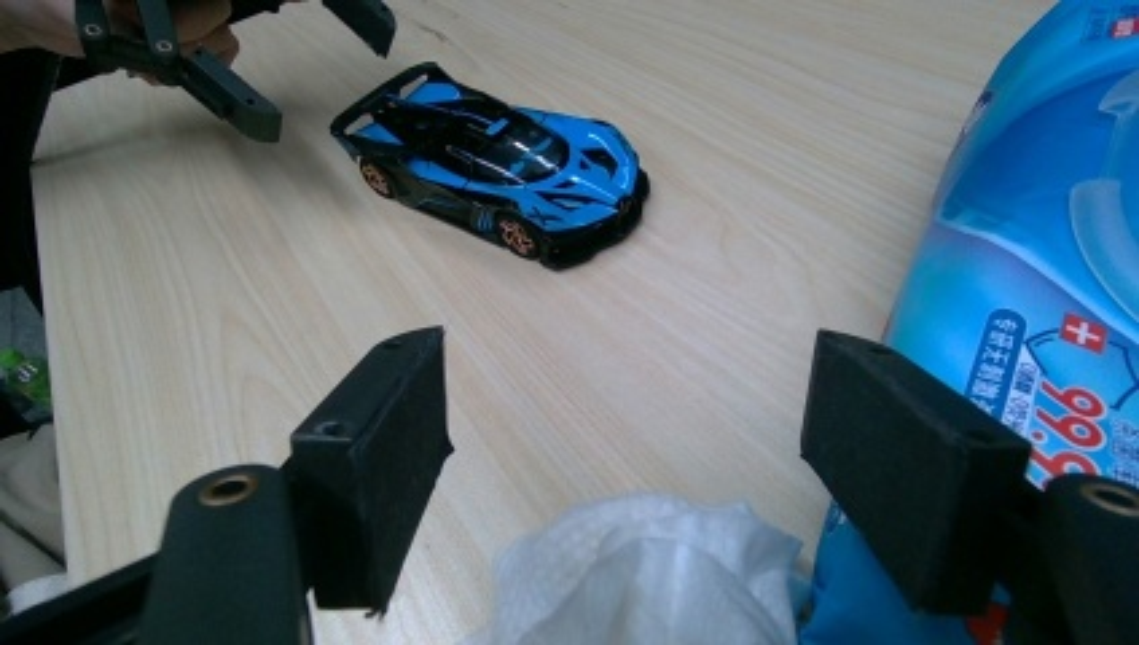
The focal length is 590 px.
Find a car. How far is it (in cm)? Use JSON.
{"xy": [498, 154], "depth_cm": 24.5}
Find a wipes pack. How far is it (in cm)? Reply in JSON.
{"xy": [1032, 270], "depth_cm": 11.7}
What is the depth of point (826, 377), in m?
0.093
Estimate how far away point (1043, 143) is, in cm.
13.8
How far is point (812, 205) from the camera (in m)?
0.235
